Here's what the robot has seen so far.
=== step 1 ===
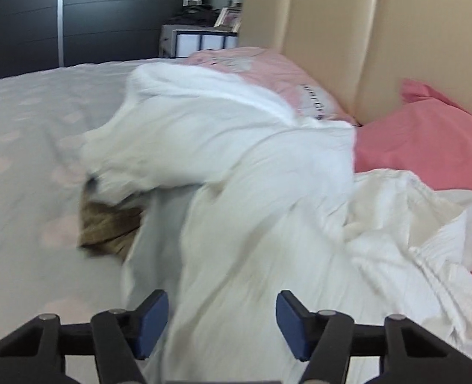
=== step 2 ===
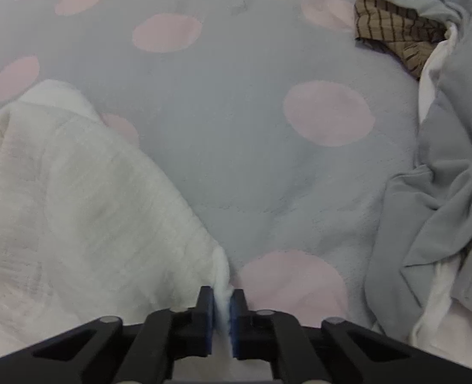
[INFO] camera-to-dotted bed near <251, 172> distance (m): 0.22
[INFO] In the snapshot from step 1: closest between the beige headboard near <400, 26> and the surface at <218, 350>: surface at <218, 350>
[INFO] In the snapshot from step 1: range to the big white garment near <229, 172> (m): 0.26
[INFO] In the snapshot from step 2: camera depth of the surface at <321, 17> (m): 0.29
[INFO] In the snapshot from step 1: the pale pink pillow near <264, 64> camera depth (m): 0.93
